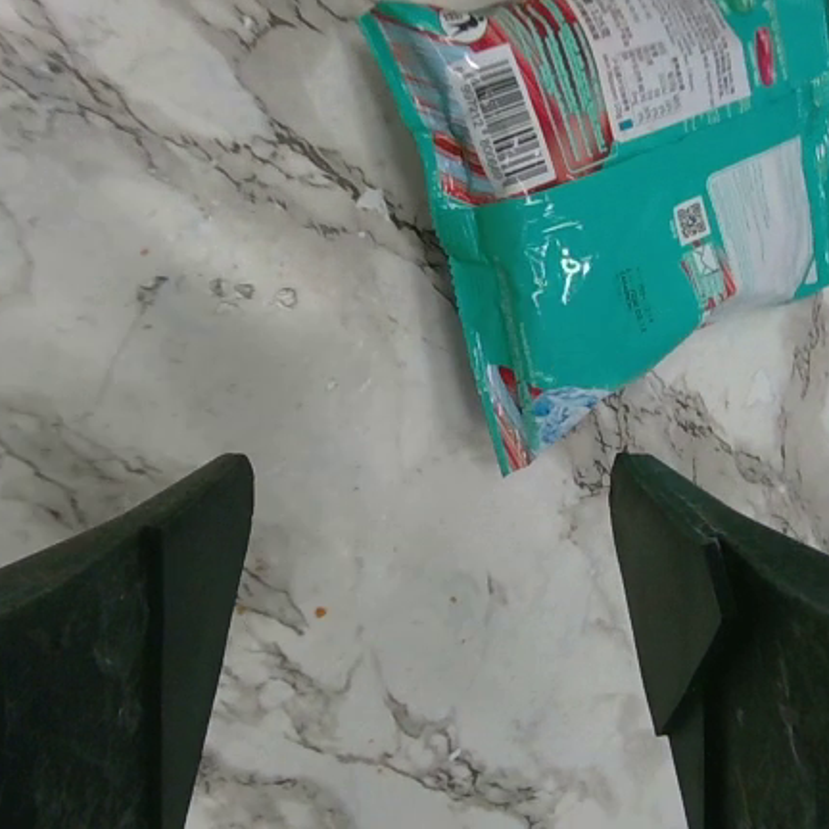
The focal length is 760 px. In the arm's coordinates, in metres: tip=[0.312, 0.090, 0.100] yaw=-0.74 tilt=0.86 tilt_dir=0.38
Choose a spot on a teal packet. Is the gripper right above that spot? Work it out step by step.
Teal packet: pixel (630, 129)
Spot straight below the gripper: (313, 404)
Error right in the image ≈ 0.081 m
Error up in the image ≈ 0.078 m
Image right, in the arm's axes = (cos(yaw), sin(yaw)) = (cos(-0.74), sin(-0.74)) = (0.738, -0.674)
Image up, in the arm's axes = (-sin(yaw), cos(yaw)) = (0.674, 0.738)
Move = error right × image right + error up × image up = 0.081 × (0.738, -0.674) + 0.078 × (0.674, 0.738) = (0.112, 0.003) m
Goal = tip + move = (0.312, 0.090) + (0.112, 0.003) = (0.424, 0.093) m
Length of the move = √(0.112² + 0.003²) = 0.112 m
Lined up (within 0.02 m)? 0.112 ≥ 0.02, so no
